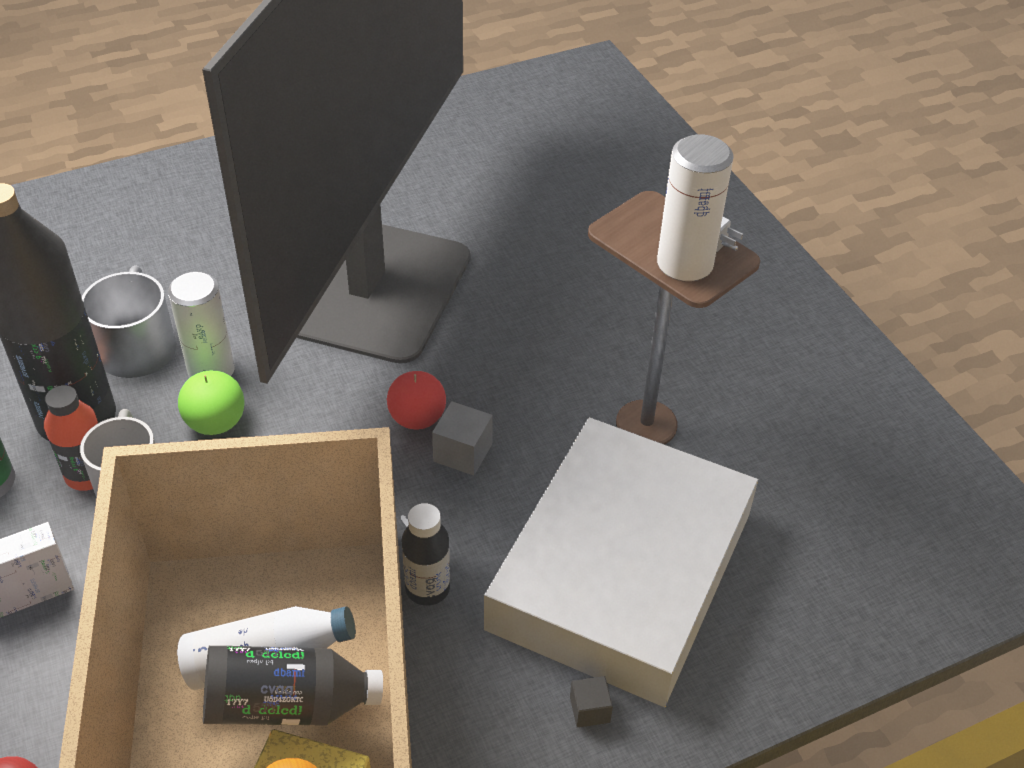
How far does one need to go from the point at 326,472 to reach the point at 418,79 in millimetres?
527

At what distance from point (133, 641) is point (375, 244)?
558mm

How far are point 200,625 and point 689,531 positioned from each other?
1.587 ft

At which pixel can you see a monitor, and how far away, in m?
(329, 169), 1.277 m

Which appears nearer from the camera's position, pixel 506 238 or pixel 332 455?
pixel 332 455

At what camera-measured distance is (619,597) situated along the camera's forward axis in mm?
1178

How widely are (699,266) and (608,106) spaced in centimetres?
72.9

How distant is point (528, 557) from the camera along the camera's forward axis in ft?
3.96

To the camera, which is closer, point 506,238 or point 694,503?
point 694,503

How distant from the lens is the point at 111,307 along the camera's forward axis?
4.811 ft

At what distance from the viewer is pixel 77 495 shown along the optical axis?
132.4 centimetres

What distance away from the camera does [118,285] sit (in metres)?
1.45

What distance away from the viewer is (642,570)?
119.9 centimetres

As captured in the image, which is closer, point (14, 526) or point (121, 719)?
point (121, 719)

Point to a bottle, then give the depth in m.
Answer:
(265,634), 1.116 m

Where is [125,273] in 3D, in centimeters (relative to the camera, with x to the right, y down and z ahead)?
(-44.3, -12.7, 144.2)

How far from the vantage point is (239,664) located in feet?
3.46

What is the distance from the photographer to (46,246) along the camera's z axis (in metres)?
1.21

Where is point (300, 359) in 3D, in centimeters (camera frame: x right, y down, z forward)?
(-24.6, -2.9, 146.6)
